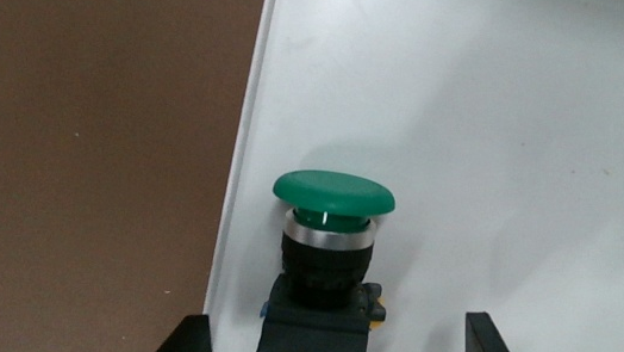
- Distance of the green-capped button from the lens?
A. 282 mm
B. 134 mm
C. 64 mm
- B
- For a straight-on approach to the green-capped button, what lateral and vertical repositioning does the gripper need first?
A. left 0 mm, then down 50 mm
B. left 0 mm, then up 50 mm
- B
